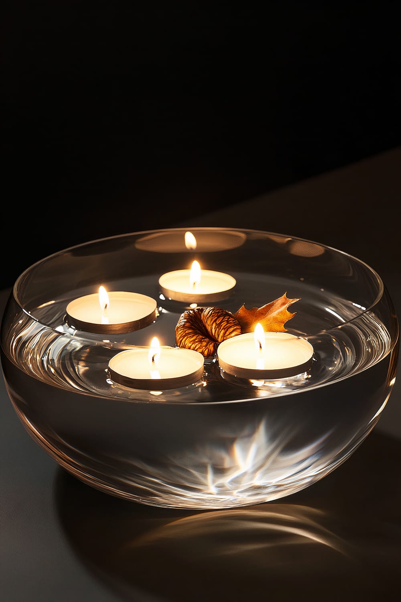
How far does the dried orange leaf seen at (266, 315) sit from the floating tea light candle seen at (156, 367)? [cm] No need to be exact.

8 cm

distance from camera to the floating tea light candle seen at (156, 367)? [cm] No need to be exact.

42 cm

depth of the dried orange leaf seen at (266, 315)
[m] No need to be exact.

0.48 m

